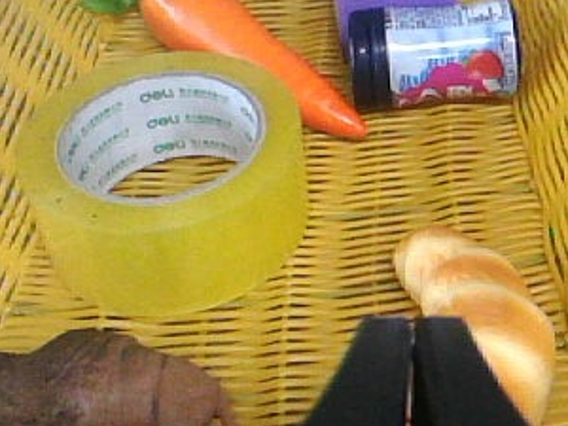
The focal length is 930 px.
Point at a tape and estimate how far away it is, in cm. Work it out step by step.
Location: (195, 247)
Endpoints: (28, 200), (303, 166)
Span in the image = √((303 - 28)² + (200 - 166)²) = 277 px
Real span ≈ 10.1 cm
Depth = focal length × real span / span in the image = 930 × 10.1 / 277 = 33.9 cm
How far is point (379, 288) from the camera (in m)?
0.37
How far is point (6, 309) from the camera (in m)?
0.36
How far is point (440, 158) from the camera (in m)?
0.42
